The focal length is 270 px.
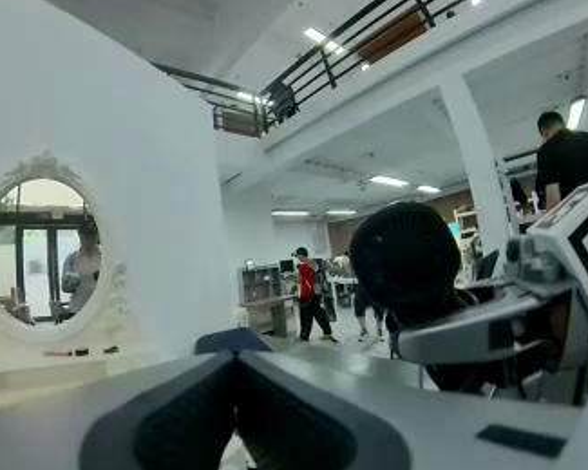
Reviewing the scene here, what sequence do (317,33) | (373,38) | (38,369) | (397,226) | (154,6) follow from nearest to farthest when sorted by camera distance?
(397,226)
(38,369)
(373,38)
(154,6)
(317,33)

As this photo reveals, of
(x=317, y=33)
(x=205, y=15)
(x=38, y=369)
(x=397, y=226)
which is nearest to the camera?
(x=397, y=226)

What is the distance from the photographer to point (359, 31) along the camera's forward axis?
2.724m

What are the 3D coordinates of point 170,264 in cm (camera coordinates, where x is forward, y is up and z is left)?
(107.2, -13.3, 51.2)

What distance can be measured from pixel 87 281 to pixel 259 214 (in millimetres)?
3986

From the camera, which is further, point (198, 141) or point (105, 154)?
point (198, 141)

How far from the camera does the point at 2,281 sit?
60.4 centimetres

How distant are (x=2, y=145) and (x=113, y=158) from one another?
434 mm

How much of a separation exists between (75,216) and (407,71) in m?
2.719

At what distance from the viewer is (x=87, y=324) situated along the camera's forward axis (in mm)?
784

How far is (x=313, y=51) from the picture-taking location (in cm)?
303.4

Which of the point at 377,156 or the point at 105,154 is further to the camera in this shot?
the point at 377,156

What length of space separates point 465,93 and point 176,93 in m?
2.101

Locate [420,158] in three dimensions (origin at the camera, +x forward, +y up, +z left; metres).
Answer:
(4.289, 1.194, -2.066)

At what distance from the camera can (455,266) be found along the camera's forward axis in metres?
0.185

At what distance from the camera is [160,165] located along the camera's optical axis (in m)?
1.078

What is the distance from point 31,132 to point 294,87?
11.217 ft

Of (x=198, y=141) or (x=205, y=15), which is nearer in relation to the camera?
(x=198, y=141)

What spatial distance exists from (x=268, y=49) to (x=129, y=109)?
458.3 cm

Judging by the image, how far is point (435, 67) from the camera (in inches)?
80.00

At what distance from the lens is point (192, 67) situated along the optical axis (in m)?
4.476

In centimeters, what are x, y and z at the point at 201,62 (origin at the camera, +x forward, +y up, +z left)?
(442.1, 332.0, 163.6)

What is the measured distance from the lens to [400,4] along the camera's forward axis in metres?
2.262
